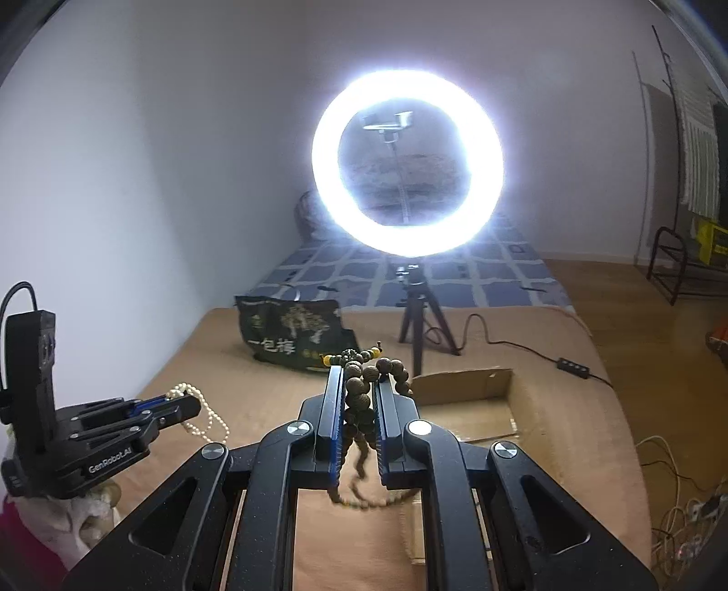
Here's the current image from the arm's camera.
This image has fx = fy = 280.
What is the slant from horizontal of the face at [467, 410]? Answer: About 1 deg
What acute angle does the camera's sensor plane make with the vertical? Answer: About 28 deg
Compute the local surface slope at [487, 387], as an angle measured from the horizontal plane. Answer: About 84 deg
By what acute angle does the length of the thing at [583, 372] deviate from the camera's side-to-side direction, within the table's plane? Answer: About 44 deg
